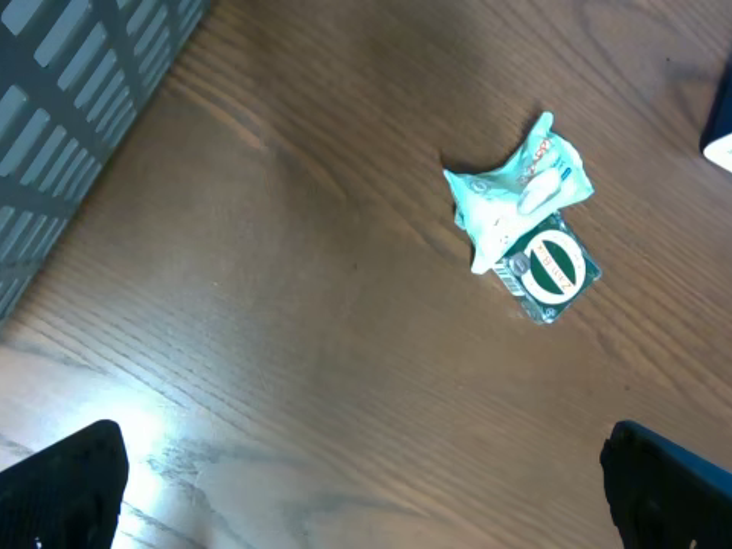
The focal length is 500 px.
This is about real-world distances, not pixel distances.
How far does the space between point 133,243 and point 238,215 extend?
7.1cm

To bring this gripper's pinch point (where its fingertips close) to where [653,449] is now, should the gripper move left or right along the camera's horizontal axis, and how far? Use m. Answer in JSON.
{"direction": "right", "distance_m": 0.048}

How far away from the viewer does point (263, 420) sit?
347 millimetres

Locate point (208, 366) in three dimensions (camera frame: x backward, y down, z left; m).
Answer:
(-0.338, 0.063, 0.108)

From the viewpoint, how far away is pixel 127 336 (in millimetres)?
326

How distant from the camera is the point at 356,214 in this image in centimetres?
36.4

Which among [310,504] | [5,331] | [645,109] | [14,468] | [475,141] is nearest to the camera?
[14,468]

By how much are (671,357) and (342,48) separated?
0.380 m

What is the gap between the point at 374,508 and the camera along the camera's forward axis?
0.367m

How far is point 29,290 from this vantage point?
12.24 inches

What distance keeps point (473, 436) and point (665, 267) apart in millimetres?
227

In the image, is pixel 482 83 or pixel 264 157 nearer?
pixel 264 157

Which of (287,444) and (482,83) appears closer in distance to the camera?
(287,444)

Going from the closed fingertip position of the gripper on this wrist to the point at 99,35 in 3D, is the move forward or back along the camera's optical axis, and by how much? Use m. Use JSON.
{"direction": "forward", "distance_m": 0.106}

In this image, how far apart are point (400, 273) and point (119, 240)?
0.642ft

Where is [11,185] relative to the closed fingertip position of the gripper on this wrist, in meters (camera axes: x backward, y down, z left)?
(-0.107, -0.071, 0.145)

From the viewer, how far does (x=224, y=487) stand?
34.1cm

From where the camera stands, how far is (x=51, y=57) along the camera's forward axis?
0.175 meters

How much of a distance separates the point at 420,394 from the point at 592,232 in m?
0.198

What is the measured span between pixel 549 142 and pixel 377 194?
5.24 inches

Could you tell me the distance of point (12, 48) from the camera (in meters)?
0.151

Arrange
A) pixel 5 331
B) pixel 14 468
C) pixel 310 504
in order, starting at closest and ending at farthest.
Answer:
pixel 14 468 < pixel 5 331 < pixel 310 504

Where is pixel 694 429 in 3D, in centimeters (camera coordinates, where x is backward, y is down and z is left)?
(-44.0, 13.8, -29.3)

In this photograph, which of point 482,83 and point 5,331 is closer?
point 5,331

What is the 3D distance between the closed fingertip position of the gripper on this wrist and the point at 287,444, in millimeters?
276

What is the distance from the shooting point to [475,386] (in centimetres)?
38.7

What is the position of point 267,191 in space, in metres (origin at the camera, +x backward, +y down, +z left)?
(-0.348, -0.058, 0.069)
